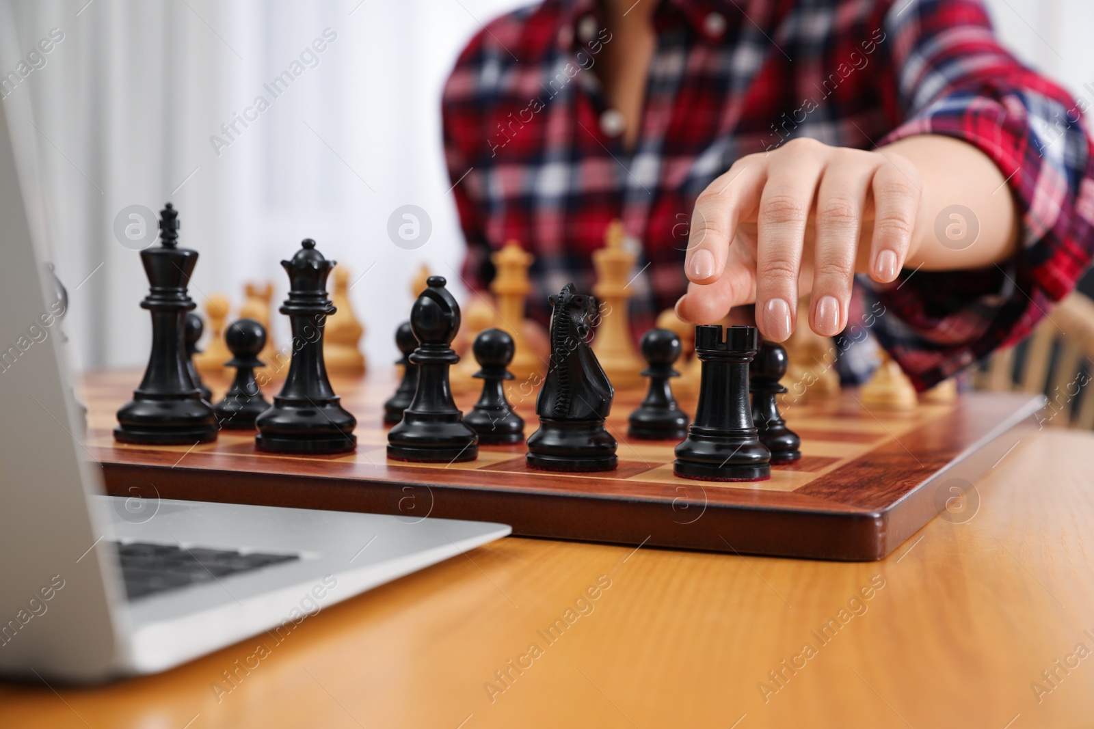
<question>If you measured from the camera, would pixel (71, 462) or the black rook be closer?</question>
<answer>pixel (71, 462)</answer>
<question>Give the depth of pixel (664, 520) relative to the camera. Report lengths in millimetres.</question>
<answer>473</answer>
<question>distance from camera to pixel (73, 589)? Report lengths in millimetres.</question>
<answer>349</answer>
<question>What is the distance between the camera and pixel (98, 591)? Report lengths in millimetres.</question>
<answer>346</answer>
